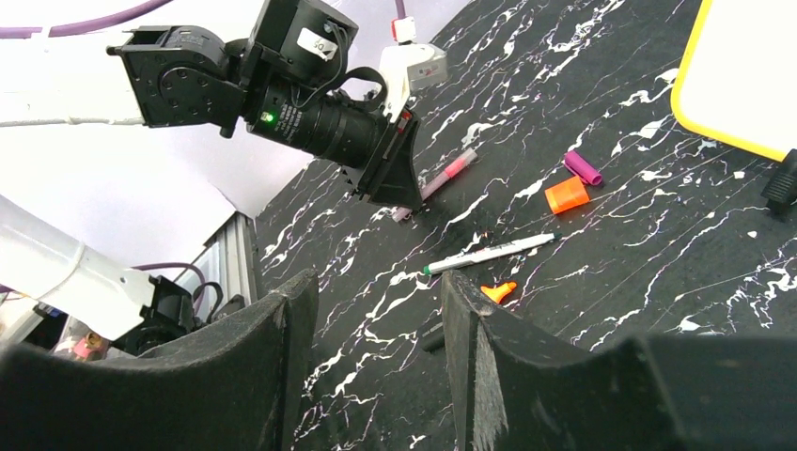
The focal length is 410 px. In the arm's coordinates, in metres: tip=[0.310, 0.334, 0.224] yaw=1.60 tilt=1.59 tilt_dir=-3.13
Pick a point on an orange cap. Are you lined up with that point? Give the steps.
Orange cap: pixel (566, 194)
Where the gripper would land, going straight down: (561, 415)
Error right in the image ≈ 0.058 m
Error up in the image ≈ 0.164 m
Image right, in the arm's axes = (cos(yaw), sin(yaw)) = (cos(1.60), sin(1.60)) = (-0.029, 1.000)
Image up, in the arm's axes = (-sin(yaw), cos(yaw)) = (-1.000, -0.029)
Move = error right · image right + error up · image up = 0.058 · (-0.029, 1.000) + 0.164 · (-1.000, -0.029) = (-0.166, 0.053) m
New position = tip + move = (0.310, 0.334) + (-0.166, 0.053) = (0.144, 0.387) m
Distance to move = √((-0.166)² + 0.053²) = 0.174 m
Lined up (within 0.02 m)? 0.174 ≥ 0.02, so no
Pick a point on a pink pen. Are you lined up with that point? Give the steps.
Pink pen: pixel (452, 169)
Where the gripper would land, going straight down: (561, 415)
Error right in the image ≈ -0.043 m
Error up in the image ≈ 0.268 m
Image right, in the arm's axes = (cos(yaw), sin(yaw)) = (cos(1.60), sin(1.60)) = (-0.029, 1.000)
Image up, in the arm's axes = (-sin(yaw), cos(yaw)) = (-1.000, -0.029)
Move = error right · image right + error up · image up = -0.043 · (-0.029, 1.000) + 0.268 · (-1.000, -0.029) = (-0.267, -0.051) m
New position = tip + move = (0.310, 0.334) + (-0.267, -0.051) = (0.043, 0.283) m
Distance to move = √((-0.267)² + (-0.051)²) = 0.272 m
Lined up (within 0.02 m)? 0.272 ≥ 0.02, so no
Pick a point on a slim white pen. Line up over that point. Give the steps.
Slim white pen: pixel (461, 260)
Where the gripper would land, going straight down: (561, 415)
Error right in the image ≈ -0.051 m
Error up in the image ≈ 0.148 m
Image right, in the arm's axes = (cos(yaw), sin(yaw)) = (cos(1.60), sin(1.60)) = (-0.029, 1.000)
Image up, in the arm's axes = (-sin(yaw), cos(yaw)) = (-1.000, -0.029)
Move = error right · image right + error up · image up = -0.051 · (-0.029, 1.000) + 0.148 · (-1.000, -0.029) = (-0.147, -0.055) m
New position = tip + move = (0.310, 0.334) + (-0.147, -0.055) = (0.163, 0.279) m
Distance to move = √((-0.147)² + (-0.055)²) = 0.157 m
Lined up before the move (within 0.02 m)? 0.157 ≥ 0.02, so no
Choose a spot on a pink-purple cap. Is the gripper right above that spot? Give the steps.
Pink-purple cap: pixel (576, 164)
Where the gripper would land, going straight down: (561, 415)
Error right in the image ≈ 0.075 m
Error up in the image ≈ 0.193 m
Image right, in the arm's axes = (cos(yaw), sin(yaw)) = (cos(1.60), sin(1.60)) = (-0.029, 1.000)
Image up, in the arm's axes = (-sin(yaw), cos(yaw)) = (-1.000, -0.029)
Move = error right · image right + error up · image up = 0.075 · (-0.029, 1.000) + 0.193 · (-1.000, -0.029) = (-0.195, 0.069) m
New position = tip + move = (0.310, 0.334) + (-0.195, 0.069) = (0.115, 0.403) m
Distance to move = √((-0.195)² + 0.069²) = 0.207 m
Lined up (within 0.02 m)? 0.207 ≥ 0.02, so no
